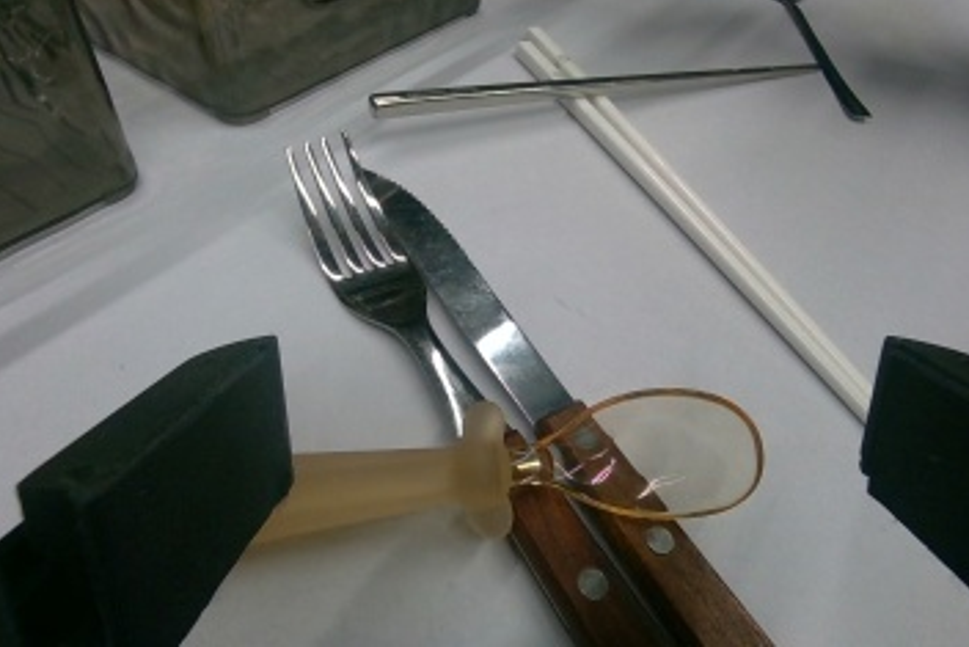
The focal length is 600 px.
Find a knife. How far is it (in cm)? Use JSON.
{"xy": [692, 601], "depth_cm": 11.3}
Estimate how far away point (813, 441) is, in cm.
15.7
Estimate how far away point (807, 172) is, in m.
0.243
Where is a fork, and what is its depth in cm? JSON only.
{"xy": [373, 276], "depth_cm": 16.6}
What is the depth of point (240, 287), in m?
0.162
